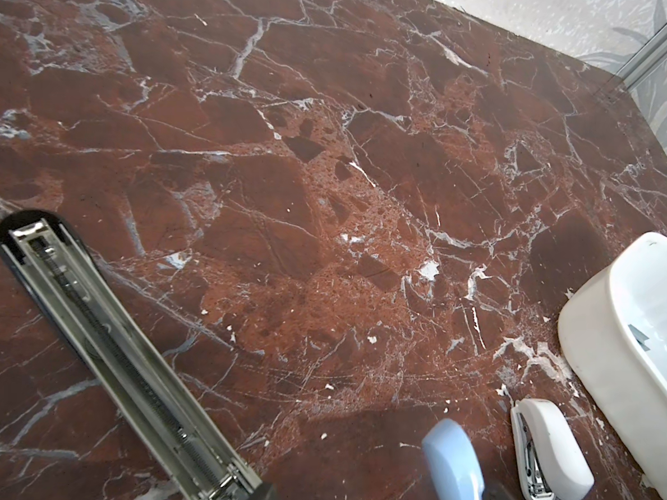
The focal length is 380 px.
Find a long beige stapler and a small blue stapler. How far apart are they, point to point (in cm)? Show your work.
Long beige stapler: pixel (115, 333), depth ~ 16.4 cm
Small blue stapler: pixel (455, 477), depth ~ 17.6 cm
Offset across the image ~ 16.3 cm
Depth offset = 17.6 - 16.4 = 1.2 cm
Total distance = sqrt(offset across the image**2 + depth offset**2) = sqrt(16.3**2 + 1.2**2) = 16.3 cm
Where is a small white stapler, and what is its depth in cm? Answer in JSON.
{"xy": [553, 454], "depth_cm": 23.2}
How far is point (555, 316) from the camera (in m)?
0.34
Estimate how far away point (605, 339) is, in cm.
27.6
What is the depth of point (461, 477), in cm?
17.6
